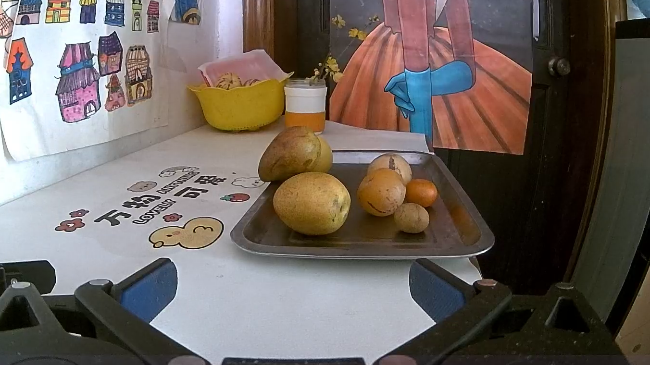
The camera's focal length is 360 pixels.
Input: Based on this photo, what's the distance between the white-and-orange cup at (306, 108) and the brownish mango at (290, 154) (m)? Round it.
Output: Approximately 0.32 metres
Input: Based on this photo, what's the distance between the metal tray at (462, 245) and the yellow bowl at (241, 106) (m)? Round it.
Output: Approximately 0.52 metres
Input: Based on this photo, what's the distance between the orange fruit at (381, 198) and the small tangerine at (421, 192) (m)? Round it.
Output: Approximately 0.05 metres
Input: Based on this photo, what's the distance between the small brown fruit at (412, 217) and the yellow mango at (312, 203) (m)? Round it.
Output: Approximately 0.08 metres
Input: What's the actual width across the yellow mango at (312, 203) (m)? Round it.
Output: Approximately 0.06 metres
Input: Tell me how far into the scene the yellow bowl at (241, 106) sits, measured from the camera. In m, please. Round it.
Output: Approximately 0.67 metres
